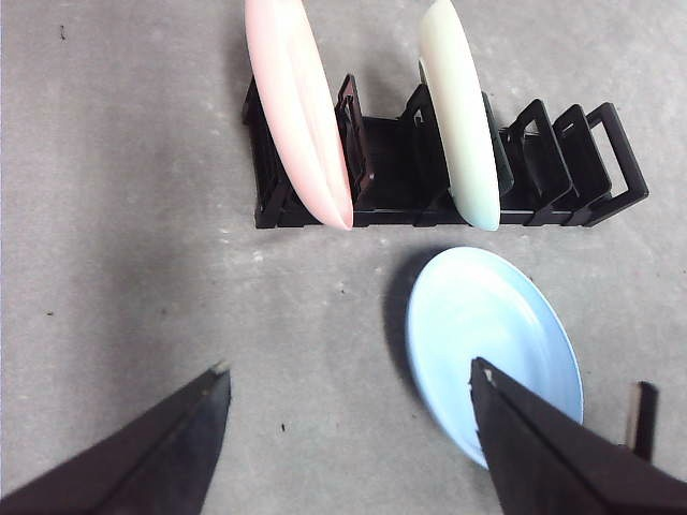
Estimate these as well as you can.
Q: dist the blue plate at [495, 343] to the rack at [386, 205]?
A: 166mm
Q: What's the z-distance of the surface at [274, 405] from the camera?
A: 368mm
Q: Which is the more distant of the blue plate at [495, 343] and the surface at [634, 236]?
A: the surface at [634, 236]
Q: Is distance camera to the surface at [143, 71] smaller than 590mm?
A: yes
Q: Which has the larger depth value, the rack at [386, 205] or the surface at [501, 48]?
A: the surface at [501, 48]
Q: Next, the distance between the surface at [501, 48] and the surface at [143, 71].
A: 449mm
